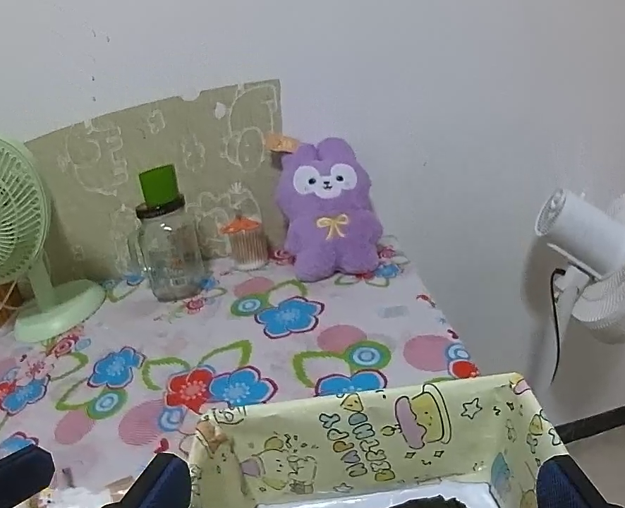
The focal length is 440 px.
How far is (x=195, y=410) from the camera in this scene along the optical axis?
1.247ft

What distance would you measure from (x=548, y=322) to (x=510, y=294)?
0.453 feet

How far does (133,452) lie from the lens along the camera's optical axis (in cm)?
33.5

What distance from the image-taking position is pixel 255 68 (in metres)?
0.63

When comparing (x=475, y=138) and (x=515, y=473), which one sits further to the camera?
(x=475, y=138)

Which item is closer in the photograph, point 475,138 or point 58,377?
point 58,377

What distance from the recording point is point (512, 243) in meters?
0.77

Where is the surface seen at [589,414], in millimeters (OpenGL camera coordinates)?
(786, -430, -990)

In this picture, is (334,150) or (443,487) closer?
(443,487)

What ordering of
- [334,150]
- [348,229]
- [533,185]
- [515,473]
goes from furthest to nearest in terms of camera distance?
[533,185]
[334,150]
[348,229]
[515,473]

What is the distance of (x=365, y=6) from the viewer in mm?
605

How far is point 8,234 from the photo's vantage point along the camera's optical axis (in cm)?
46.7

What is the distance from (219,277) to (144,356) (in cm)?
20.3

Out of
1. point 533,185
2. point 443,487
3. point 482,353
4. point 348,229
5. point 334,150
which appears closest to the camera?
point 443,487

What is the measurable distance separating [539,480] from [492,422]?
16.2 centimetres

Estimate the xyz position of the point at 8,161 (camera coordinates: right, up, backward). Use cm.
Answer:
(-38.1, 13.5, -44.2)

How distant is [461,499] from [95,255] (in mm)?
700

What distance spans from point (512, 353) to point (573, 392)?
283 mm

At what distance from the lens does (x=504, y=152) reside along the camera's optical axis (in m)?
0.70

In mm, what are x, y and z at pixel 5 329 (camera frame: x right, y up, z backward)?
(-540, -98, -614)

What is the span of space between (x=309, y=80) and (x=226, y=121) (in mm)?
141

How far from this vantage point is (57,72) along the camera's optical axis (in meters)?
0.59

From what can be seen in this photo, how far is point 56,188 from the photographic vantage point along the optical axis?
664 mm
